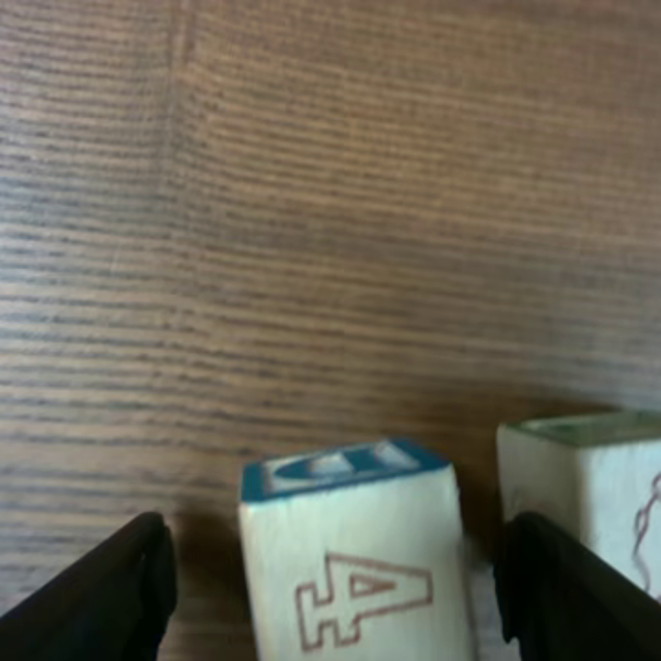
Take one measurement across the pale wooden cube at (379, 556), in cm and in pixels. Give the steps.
Real size ≈ 2.9 cm
Edge pixels: (247, 571), (461, 547)
Size in the image = √((461 - 247)² + (571 - 547)²) = 215 px
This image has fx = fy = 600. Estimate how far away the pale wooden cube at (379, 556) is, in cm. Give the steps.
Distance from the camera = focal length · real size / size in the image = 600 · 2.9 / 215 = 8.1 cm
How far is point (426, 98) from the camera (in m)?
0.113
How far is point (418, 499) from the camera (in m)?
0.080
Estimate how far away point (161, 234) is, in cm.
10.5
